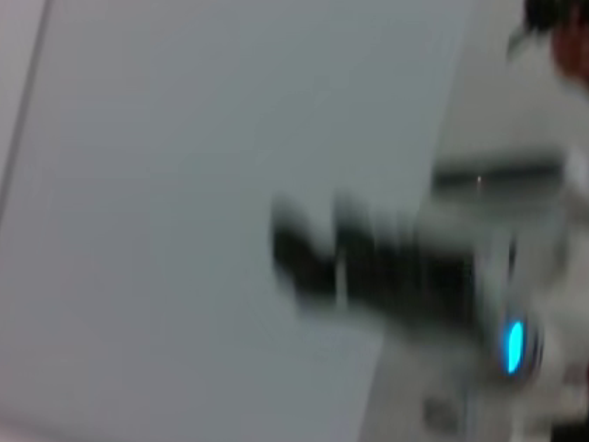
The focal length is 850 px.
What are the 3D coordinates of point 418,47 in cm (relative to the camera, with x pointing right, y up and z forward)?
(11.8, 16.6, 81.5)

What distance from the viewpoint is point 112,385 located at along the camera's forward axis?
82.3 centimetres

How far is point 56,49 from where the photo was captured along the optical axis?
815 mm

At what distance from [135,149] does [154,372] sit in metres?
0.214

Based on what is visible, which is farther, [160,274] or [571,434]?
[571,434]

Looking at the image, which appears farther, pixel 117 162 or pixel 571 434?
pixel 571 434

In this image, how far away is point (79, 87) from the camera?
817mm

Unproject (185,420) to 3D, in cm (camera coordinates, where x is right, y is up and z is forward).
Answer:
(-10.4, -19.2, 82.3)

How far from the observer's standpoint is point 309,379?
822 mm

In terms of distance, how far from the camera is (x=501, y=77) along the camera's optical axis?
5.526ft

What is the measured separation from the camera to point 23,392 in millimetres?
824

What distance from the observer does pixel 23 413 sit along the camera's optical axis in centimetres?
81.7

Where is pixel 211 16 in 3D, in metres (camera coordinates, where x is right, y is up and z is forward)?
(-0.078, 0.193, 0.815)

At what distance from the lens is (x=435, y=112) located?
2.692 feet

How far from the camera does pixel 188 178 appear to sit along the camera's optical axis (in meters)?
0.819

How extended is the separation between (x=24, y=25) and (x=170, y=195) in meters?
0.199

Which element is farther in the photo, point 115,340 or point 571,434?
point 571,434

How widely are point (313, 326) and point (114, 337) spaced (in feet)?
0.626

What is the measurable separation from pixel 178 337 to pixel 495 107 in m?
1.055

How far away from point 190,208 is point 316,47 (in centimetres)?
19.5

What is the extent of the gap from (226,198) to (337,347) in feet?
0.587
